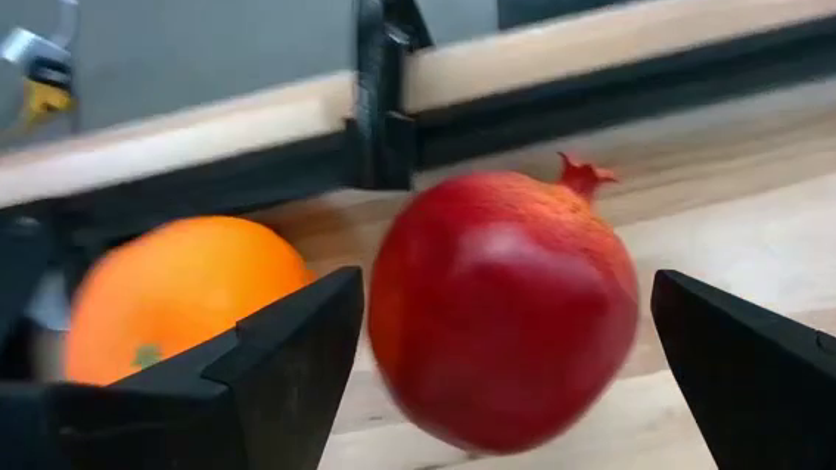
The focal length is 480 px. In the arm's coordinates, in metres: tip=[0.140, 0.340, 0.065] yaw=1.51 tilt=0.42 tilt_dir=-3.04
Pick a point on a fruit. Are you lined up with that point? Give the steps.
Fruit: at (502, 324)
Going straight down, the gripper lands at: (518, 290)
Error right in the picture ≈ -0.003 m
Error up in the picture ≈ -0.009 m
Picture right, in the arm's axes = (cos(yaw), sin(yaw)) = (cos(1.51), sin(1.51)) = (0.061, 0.998)
Picture up, in the arm's axes = (-sin(yaw), cos(yaw)) = (-0.998, 0.061)
Move = error right × picture right + error up × picture up = -0.003 × (0.061, 0.998) + (-0.009) × (-0.998, 0.061) = (0.009, -0.004) m
Goal = tip + move = (0.140, 0.340) + (0.009, -0.004) = (0.149, 0.336) m
Distance to move = √(0.009² + (-0.004)²) = 0.010 m
Lined up (within 0.02 m)? 0.010 < 0.02, so yes
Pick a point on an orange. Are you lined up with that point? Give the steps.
Orange: at (168, 293)
Going straight down, the gripper lands at: (518, 290)
Error right in the picture ≈ -0.100 m
Error up in the picture ≈ -0.004 m
Picture right, in the arm's axes = (cos(yaw), sin(yaw)) = (cos(1.51), sin(1.51)) = (0.061, 0.998)
Picture up, in the arm's axes = (-sin(yaw), cos(yaw)) = (-0.998, 0.061)
Move = error right × picture right + error up × picture up = -0.100 × (0.061, 0.998) + (-0.004) × (-0.998, 0.061) = (-0.002, -0.100) m
Goal = tip + move = (0.140, 0.340) + (-0.002, -0.100) = (0.138, 0.240) m
Distance to move = √((-0.002)² + (-0.100)²) = 0.100 m
Lined up (within 0.02 m)? 0.100 ≥ 0.02, so no
